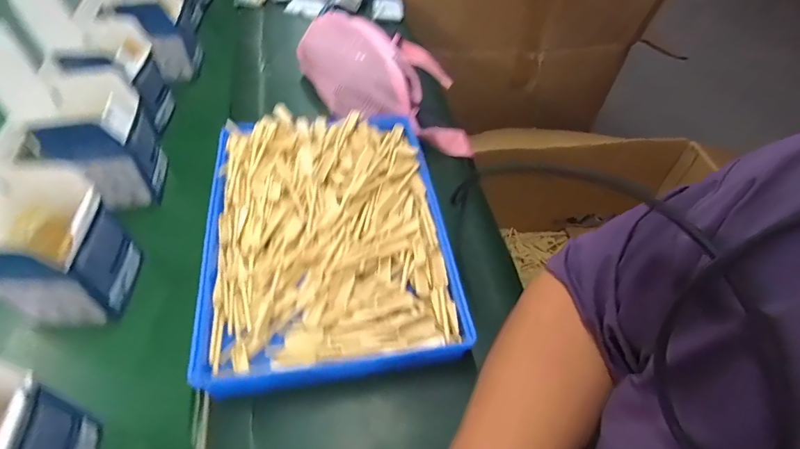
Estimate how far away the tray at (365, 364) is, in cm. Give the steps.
Endpoints: (191, 334), (476, 334)
Actual size ≈ 29.8 cm
Size in the image = 476 - 191 = 285 px
Focal length ≈ 440 px
Distance = focal length × actual size / size in the image = 440 × 29.8 / 285 = 46.0 cm
